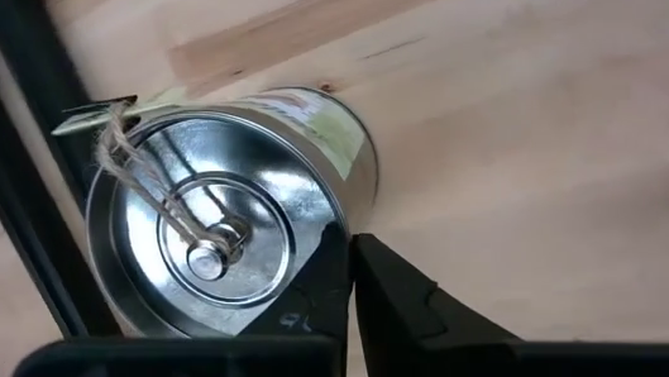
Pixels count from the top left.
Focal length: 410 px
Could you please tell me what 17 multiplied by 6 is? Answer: It is 102.
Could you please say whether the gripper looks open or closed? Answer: It looks closed.
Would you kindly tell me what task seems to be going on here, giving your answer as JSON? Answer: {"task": "moving the gripper near a metal tin, possibly to handle it", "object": "metal tin with twine on its ring pull"}
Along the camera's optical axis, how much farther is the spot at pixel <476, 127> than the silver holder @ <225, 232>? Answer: 51 mm farther.
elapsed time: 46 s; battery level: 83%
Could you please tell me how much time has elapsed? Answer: The elapsed time is 46 seconds.
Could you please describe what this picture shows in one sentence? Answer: A shiny metal tin with a ring pull, twine and a small tag attached sits on a light wooden surface, with black bars on the left and a black gripper at the bottom.
